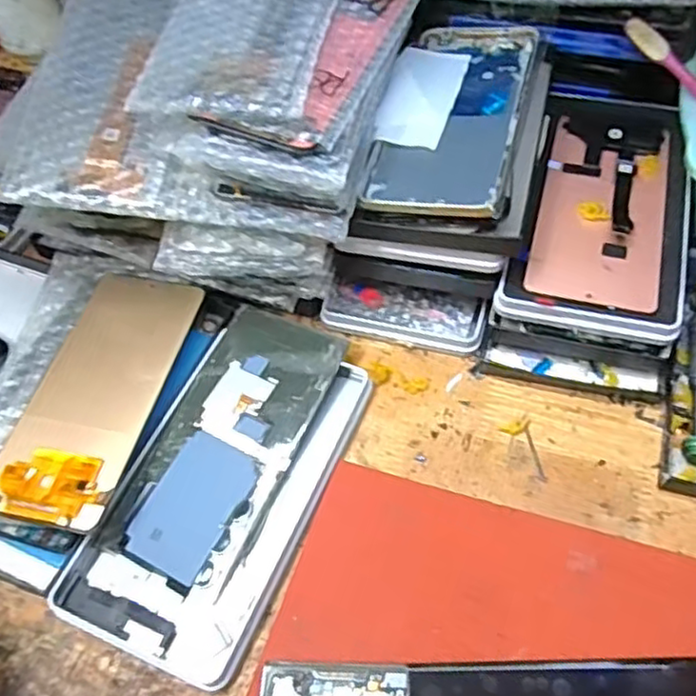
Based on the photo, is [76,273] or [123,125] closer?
[123,125]

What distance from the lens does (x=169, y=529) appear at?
36.5 centimetres

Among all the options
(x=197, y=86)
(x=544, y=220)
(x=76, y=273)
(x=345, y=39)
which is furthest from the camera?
(x=76, y=273)

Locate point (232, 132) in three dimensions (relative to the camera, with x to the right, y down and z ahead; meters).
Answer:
(-0.057, -0.107, 0.341)

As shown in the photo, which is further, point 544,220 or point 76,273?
point 76,273

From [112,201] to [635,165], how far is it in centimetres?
30.8

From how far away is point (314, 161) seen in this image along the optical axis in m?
0.331

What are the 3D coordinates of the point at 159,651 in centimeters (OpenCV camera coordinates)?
(-9.1, 14.6, 33.4)

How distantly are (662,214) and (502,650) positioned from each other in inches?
10.26

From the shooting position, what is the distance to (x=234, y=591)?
13.67 inches

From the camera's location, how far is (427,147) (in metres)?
0.378

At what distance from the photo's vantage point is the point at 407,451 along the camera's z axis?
1.249 feet

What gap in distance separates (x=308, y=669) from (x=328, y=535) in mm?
66

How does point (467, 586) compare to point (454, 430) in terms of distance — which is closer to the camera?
point (467, 586)

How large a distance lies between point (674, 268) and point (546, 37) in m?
0.167

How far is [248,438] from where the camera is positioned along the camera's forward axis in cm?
38.2

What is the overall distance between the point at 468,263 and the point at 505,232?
0.028 metres

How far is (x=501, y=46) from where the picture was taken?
420 mm

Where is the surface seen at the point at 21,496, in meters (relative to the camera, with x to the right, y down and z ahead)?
(-0.168, 0.077, 0.361)

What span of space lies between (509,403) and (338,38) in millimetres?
220

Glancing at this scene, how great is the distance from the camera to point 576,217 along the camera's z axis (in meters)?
0.396

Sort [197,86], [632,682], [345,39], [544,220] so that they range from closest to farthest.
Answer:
[632,682] → [197,86] → [345,39] → [544,220]

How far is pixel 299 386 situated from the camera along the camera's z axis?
1.291 ft
